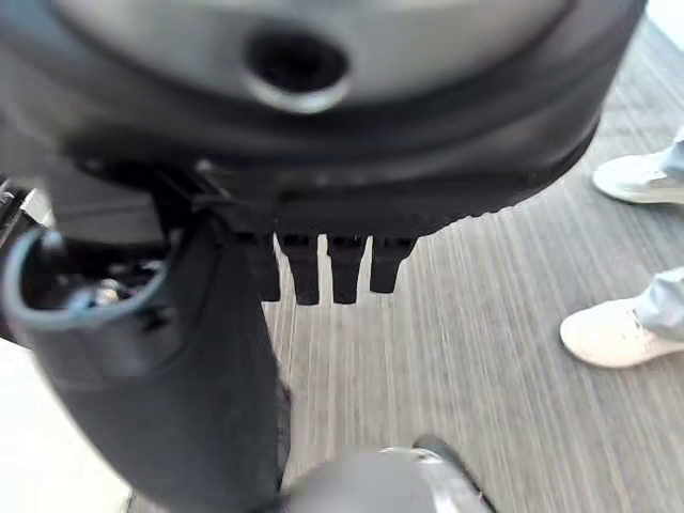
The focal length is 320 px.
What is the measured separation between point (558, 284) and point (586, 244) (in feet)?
0.33

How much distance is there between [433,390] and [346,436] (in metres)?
0.17

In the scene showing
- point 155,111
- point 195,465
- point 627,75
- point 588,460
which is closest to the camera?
point 155,111

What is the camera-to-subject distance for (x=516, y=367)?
566 millimetres

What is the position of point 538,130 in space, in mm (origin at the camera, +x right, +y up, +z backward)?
(31, 22, -51)

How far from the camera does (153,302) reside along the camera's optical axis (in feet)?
0.18

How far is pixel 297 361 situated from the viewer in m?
0.60

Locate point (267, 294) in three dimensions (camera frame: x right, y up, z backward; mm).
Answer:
(-28, -10, -122)

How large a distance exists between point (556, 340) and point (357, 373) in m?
0.36

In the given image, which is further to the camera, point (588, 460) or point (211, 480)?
point (588, 460)

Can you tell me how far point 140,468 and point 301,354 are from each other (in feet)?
1.80

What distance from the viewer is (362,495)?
15.8 centimetres

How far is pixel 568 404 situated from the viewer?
1.780 feet

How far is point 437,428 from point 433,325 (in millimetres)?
174

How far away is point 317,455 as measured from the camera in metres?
0.56

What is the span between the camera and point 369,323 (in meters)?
0.61

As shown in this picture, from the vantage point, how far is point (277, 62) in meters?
0.04

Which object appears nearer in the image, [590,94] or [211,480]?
[590,94]

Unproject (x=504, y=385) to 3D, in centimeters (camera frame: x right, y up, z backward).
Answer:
(28.4, -20.2, -56.1)

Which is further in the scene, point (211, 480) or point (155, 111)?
point (211, 480)

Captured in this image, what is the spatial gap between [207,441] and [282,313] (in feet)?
1.86

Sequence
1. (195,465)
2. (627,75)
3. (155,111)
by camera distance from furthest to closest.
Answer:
(627,75) → (195,465) → (155,111)

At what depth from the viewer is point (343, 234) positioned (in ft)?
0.27
